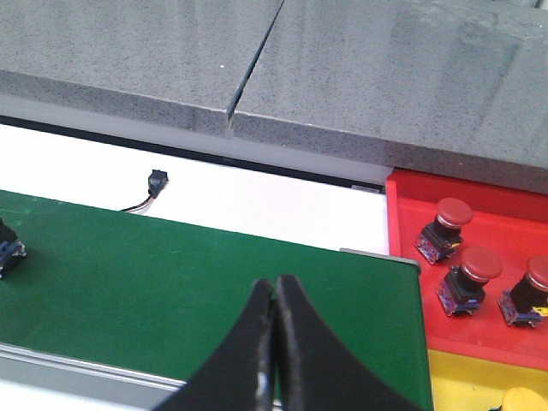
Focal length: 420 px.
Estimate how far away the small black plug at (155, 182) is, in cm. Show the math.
Real span ~ 3.6 cm
Edges: (149, 194), (163, 171)
Apparent span = sqrt((163 - 149)**2 + (194 - 171)**2) = 27 px
Depth = focal length * real span / apparent span = 420 * 3.6 / 27 = 56.0 cm
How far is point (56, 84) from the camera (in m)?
0.541
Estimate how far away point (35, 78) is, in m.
0.540
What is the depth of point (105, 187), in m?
0.541
